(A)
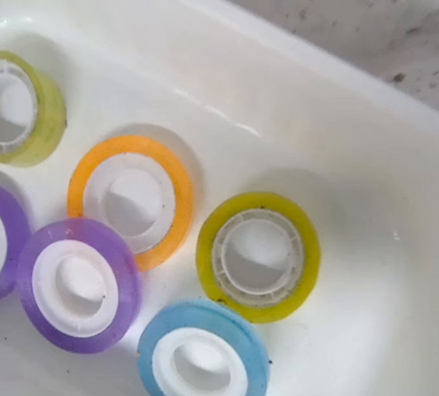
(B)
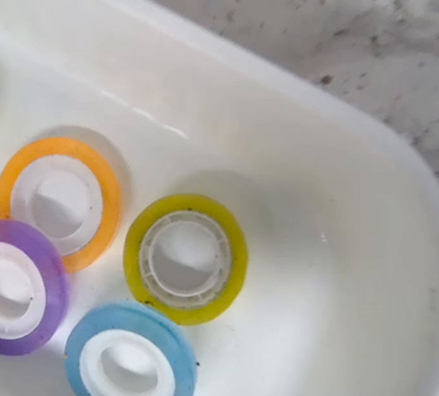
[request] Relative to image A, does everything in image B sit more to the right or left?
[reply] left
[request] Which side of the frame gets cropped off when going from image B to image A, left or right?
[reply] right
